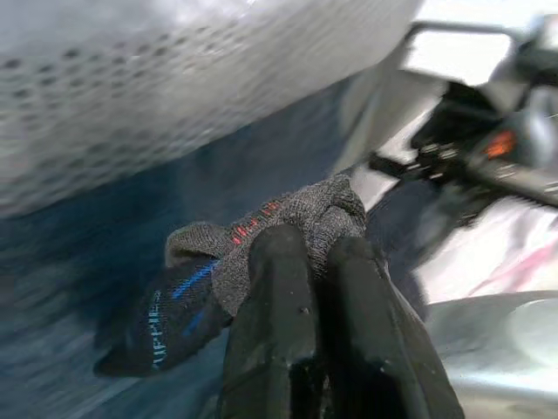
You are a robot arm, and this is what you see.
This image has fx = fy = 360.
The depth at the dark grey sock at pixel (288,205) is ten centimetres.
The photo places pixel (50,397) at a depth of twenty-three centimetres.
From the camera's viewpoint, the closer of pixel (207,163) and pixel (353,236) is pixel (353,236).
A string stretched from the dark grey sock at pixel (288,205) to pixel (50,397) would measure twenty-three centimetres.
